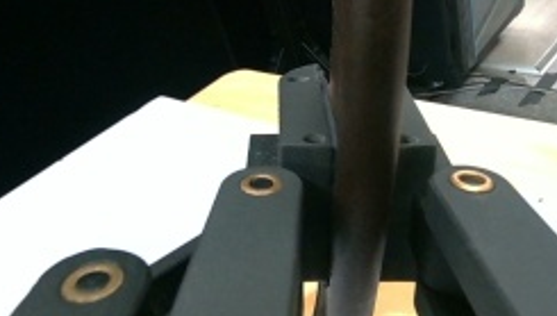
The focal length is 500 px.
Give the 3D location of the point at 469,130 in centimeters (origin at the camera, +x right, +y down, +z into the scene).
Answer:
(14.9, -2.1, 37.7)

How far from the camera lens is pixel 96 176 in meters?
0.442

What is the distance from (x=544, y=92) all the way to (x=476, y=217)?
1655 millimetres

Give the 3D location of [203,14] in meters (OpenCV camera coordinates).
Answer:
(-0.200, -0.384, 1.306)

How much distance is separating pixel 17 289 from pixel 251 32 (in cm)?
115.8

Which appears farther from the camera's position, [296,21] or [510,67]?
[510,67]

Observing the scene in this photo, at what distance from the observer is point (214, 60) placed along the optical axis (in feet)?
4.482

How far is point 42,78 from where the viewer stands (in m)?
1.104

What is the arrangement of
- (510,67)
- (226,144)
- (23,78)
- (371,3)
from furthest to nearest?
(510,67) > (23,78) > (226,144) > (371,3)

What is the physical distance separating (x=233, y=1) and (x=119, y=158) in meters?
0.989

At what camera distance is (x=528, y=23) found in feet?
6.152

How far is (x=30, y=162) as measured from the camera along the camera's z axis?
3.768 ft

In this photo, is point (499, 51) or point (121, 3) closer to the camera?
point (121, 3)

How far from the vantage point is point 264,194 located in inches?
2.96

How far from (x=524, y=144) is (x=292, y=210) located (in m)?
0.327

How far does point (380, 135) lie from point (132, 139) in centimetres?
43.5

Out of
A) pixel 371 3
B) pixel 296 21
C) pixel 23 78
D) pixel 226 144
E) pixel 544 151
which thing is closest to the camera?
pixel 371 3

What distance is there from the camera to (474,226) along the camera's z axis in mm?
66

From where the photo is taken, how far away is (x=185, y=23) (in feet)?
4.193

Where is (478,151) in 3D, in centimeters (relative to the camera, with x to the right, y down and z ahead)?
(14.6, -0.5, 35.3)

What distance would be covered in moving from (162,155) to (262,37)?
106.8cm

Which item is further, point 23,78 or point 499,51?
point 499,51

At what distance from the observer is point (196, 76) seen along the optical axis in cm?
134.7
